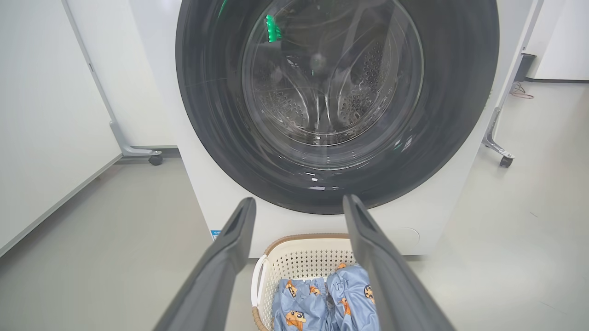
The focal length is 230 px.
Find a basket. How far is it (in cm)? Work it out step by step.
Pixel: (299, 255)
Edge pixels: (251, 303), (339, 233)
Size in pixels = sqrt((339 - 251)^2 + (303 - 233)^2) = 112 px
Real size ≈ 24.4 cm
Distance from the camera = focal length * real size / size in pixels = 230 * 24.4 / 112 = 50.1 cm
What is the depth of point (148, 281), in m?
0.60
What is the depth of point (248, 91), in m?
0.40
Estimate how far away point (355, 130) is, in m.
0.46
